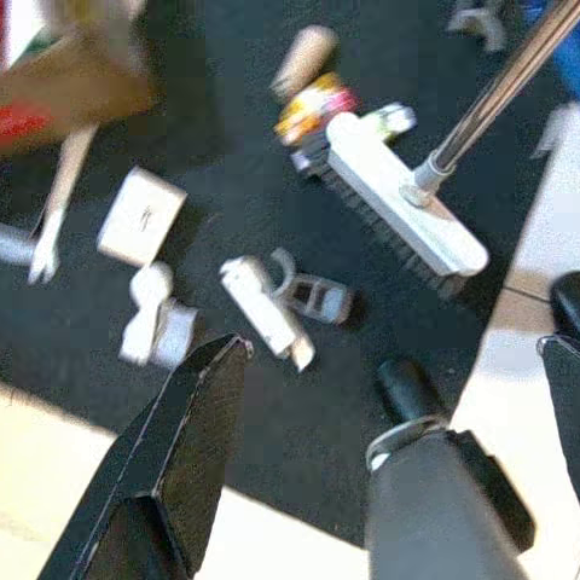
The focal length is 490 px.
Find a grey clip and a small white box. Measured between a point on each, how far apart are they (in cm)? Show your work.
Grey clip: at (320, 299), depth ≈ 64.1 cm
Small white box: at (146, 206), depth ≈ 62.8 cm
Offset in the image plane ≈ 25.4 cm
Depth offset = 64.1 - 62.8 = 1.3 cm
Straight-line distance = sqrt(offset in the image plane^2 + depth offset^2) = sqrt(25.4^2 + 1.3^2) = 25.4 cm
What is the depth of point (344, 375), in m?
0.664
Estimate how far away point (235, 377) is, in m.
0.102
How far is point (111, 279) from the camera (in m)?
0.688
